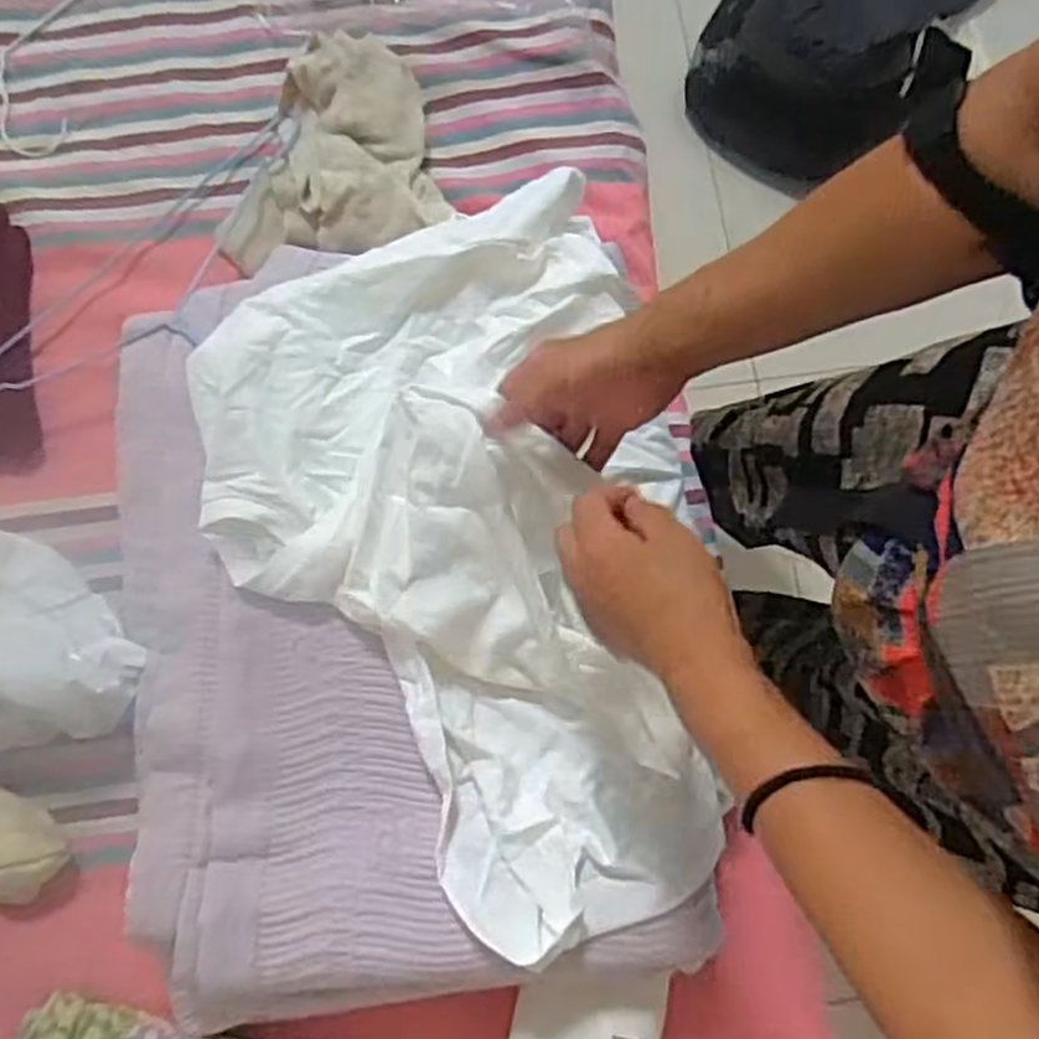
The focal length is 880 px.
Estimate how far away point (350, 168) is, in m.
0.717
